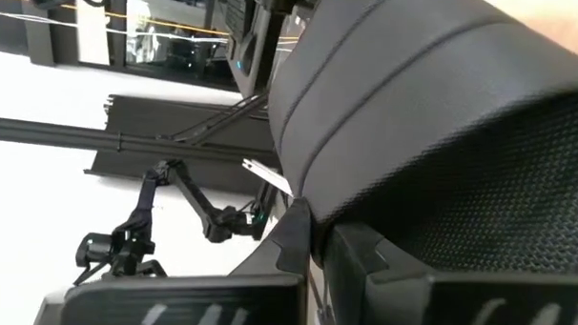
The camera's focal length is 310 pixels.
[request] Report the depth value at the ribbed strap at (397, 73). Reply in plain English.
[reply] I'd estimate 3.6 inches.
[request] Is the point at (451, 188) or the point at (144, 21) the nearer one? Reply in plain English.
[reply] Closer: the point at (451, 188)
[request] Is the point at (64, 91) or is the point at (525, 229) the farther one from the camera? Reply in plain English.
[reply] It's the point at (64, 91).
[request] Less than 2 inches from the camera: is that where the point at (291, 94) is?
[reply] No
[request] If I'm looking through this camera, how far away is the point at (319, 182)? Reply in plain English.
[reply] Around 4.0 inches.
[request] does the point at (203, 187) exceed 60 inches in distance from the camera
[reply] Yes
